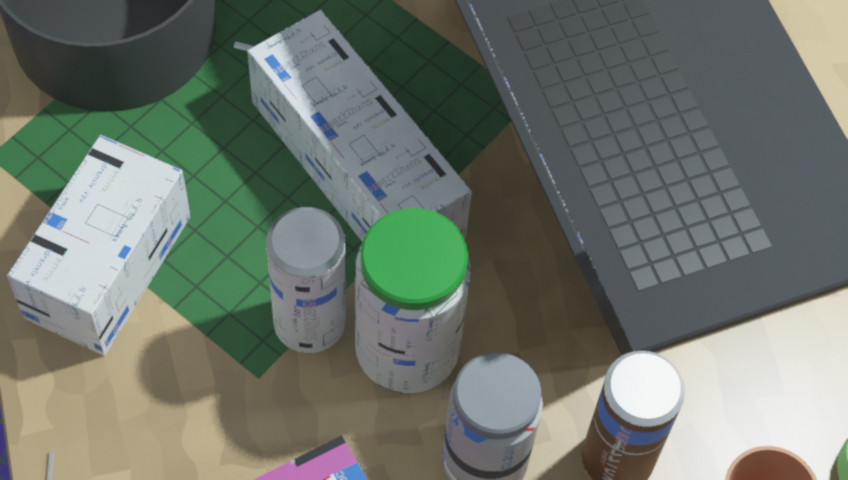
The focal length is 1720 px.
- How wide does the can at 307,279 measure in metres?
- 0.05 m
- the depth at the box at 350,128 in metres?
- 1.27 m
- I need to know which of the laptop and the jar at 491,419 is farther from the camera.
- the laptop
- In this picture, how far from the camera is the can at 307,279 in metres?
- 1.16 m
